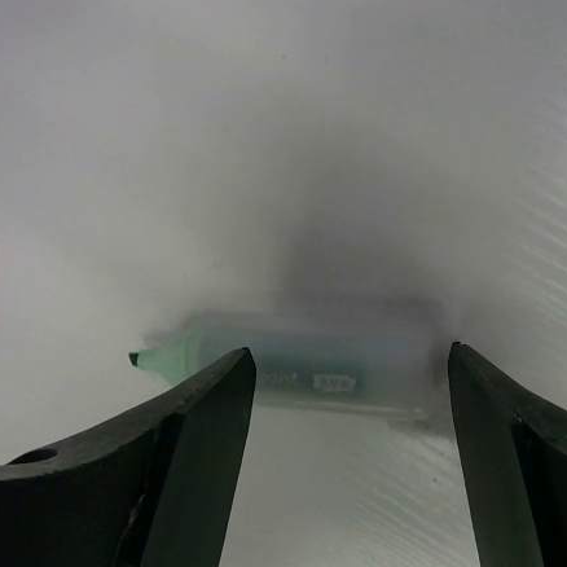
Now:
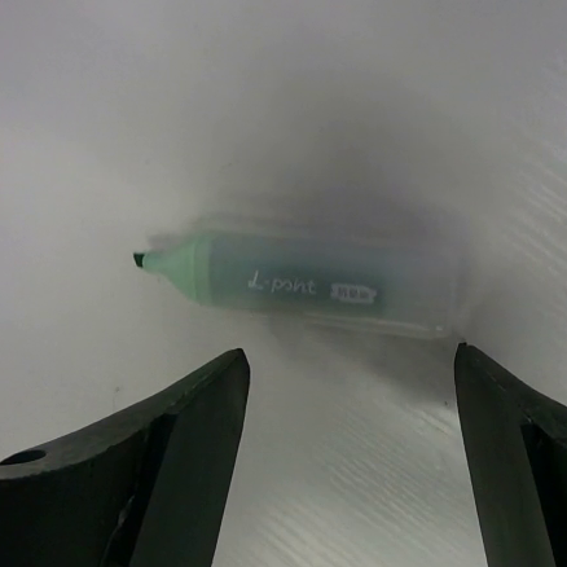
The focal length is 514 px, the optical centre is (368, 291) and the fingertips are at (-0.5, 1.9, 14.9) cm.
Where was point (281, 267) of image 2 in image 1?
[266, 359]
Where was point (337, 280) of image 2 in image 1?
[318, 370]
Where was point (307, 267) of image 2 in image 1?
[290, 357]
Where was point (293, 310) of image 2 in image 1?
[280, 399]
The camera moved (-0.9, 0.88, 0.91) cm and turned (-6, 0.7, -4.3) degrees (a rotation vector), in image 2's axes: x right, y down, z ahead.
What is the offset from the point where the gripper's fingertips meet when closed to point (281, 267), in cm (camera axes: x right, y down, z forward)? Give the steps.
In image 1: (266, 359)
Lens distortion: small
Without the rotation = (266, 359) rotated by (6, -0.7, 4.3) degrees = (257, 297)
Disparity in y = 297 - 267 = 30 px
Pixels from centre = 297 - 291 = 6 px
Depth = (focal length * move down - pixels from centre * move ahead) / disparity = (514 * 0.88 - 6 * 0.91) / 30 = (452.32 - 5.46) / 30 = 446.86 / 30 = 14.9 cm
Right of the camera = (x - centre x) * depth / focal length = (281 - 368) * 14.9 / 514 = -2.5 cm
Down from the camera = (y - centre y) * depth / focal length = (267 - 291) * 14.9 / 514 = -0.7 cm
From the fingertips = (right, down, depth) - fingertips = (-2.5, -0.7, 14.9) - (-0.5, 1.9, 14.9) = (-2.0, -2.6, 0.0) cm
Between the fingers? no
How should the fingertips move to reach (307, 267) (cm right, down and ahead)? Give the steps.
In image 1: (290, 357)
Lens distortion: small
Without the rotation = (290, 357) rotated by (6, -0.7, 4.3) degrees = (281, 297)
Disparity in y = 297 - 267 = 30 px
Pixels from centre = 297 - 291 = 6 px
Depth = (focal length * move down - pixels from centre * move ahead) / disparity = (514 * 0.88 - 6 * 0.91) / 30 = (452.32 - 5.46) / 30 = 446.86 / 30 = 14.9 cm
Right of the camera = (x - centre x) * depth / focal length = (307 - 368) * 14.9 / 514 = -1.8 cm
Down from the camera = (y - centre y) * depth / focal length = (267 - 291) * 14.9 / 514 = -0.7 cm
From the fingertips = (right, down, depth) - fingertips = (-1.8, -0.7, 14.9) - (-0.5, 1.9, 14.9) = (-1.3, -2.6, 0.0) cm
Between the fingers? no
